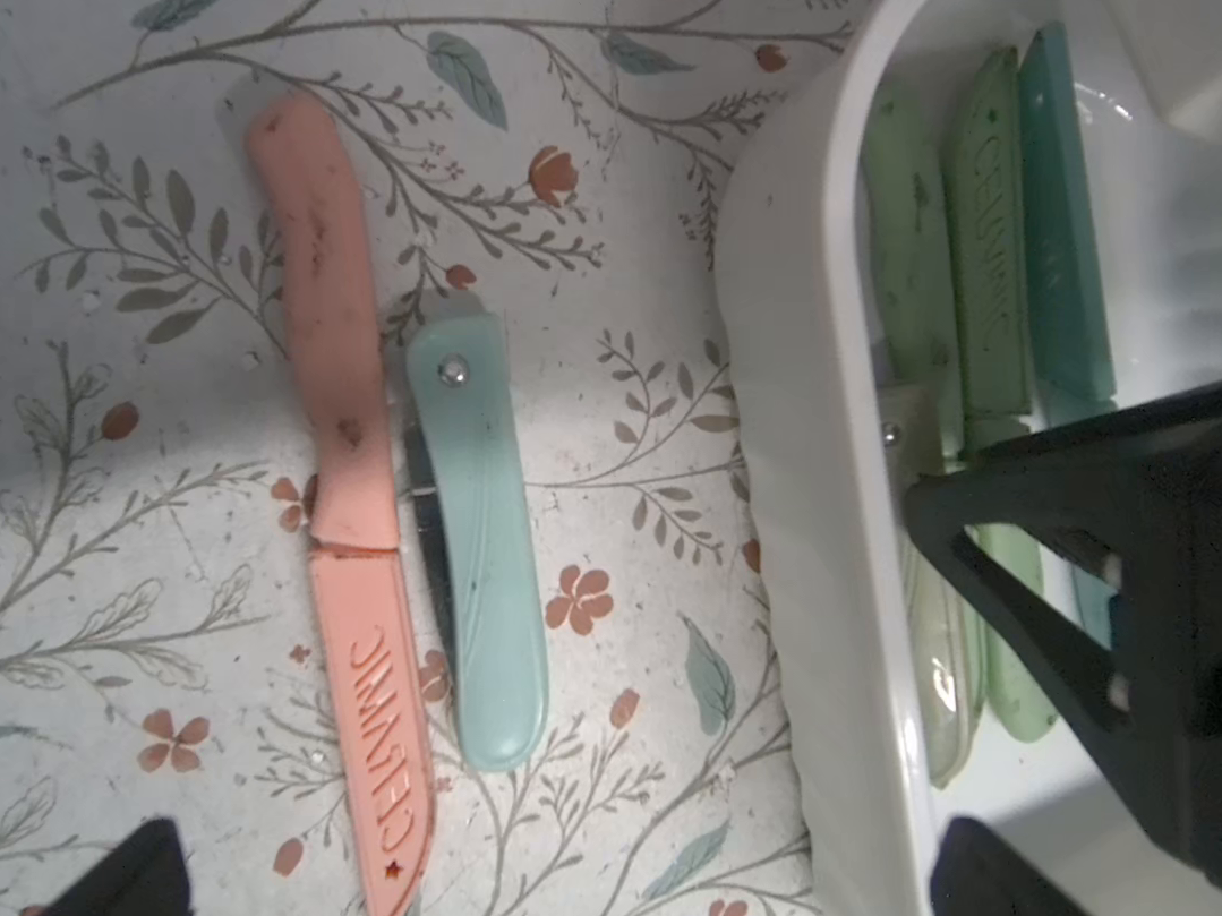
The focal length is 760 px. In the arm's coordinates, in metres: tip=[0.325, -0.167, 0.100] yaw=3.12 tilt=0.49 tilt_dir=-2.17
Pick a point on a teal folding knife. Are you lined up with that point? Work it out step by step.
Teal folding knife: at (481, 545)
Where the gripper would land: (462, 651)
Gap right in the image ≈ 0.005 m
Gap up in the image ≈ 0.022 m
Image right, in the arm's axes = (cos(yaw), sin(yaw)) = (cos(3.12), sin(3.12)) = (-1.000, 0.022)
Image up, in the arm's axes = (-sin(yaw), cos(yaw)) = (-0.022, -1.000)
Move = gap right × image right + gap up × image up = 0.005 × (-1.000, 0.022) + 0.022 × (-0.022, -1.000) = (-0.005, -0.022) m
Target = tip + move = (0.325, -0.167) + (-0.005, -0.022) = (0.320, -0.189) m
Distance to move = √((-0.005)² + (-0.022)²) = 0.023 m
Lined up (within 0.02 m)? 0.023 ≥ 0.02, so no
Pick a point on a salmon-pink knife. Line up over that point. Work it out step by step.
Salmon-pink knife: at (345, 405)
Where the gripper would land: (462, 651)
Gap right in the image ≈ -0.024 m
Gap up in the image ≈ 0.051 m
Image right, in the arm's axes = (cos(yaw), sin(yaw)) = (cos(3.12), sin(3.12)) = (-1.000, 0.022)
Image up, in the arm's axes = (-sin(yaw), cos(yaw)) = (-0.022, -1.000)
Move = gap right × image right + gap up × image up = -0.024 × (-1.000, 0.022) + 0.051 × (-0.022, -1.000) = (0.023, -0.052) m
Target = tip + move = (0.325, -0.167) + (0.023, -0.052) = (0.348, -0.219) m
Distance to move = √(0.023² + (-0.052)²) = 0.057 m
Lined up already (within 0.02 m)? 0.057 ≥ 0.02, so no
